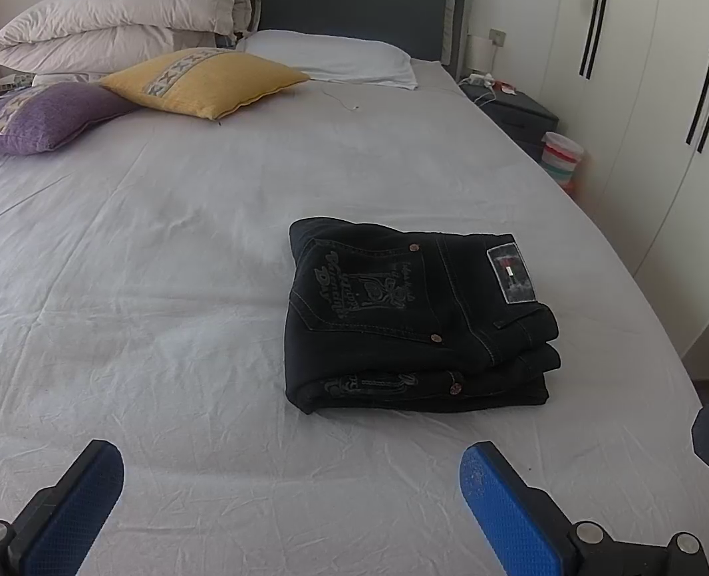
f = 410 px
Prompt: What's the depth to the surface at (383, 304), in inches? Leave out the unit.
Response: 14.8

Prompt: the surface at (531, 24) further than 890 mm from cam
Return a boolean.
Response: true

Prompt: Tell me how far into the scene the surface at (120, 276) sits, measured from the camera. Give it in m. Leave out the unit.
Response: 0.394

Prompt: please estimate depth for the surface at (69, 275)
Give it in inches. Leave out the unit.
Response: 15.0

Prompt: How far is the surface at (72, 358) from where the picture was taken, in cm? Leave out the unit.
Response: 30.2

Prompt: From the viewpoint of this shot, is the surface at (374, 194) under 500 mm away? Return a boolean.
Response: false

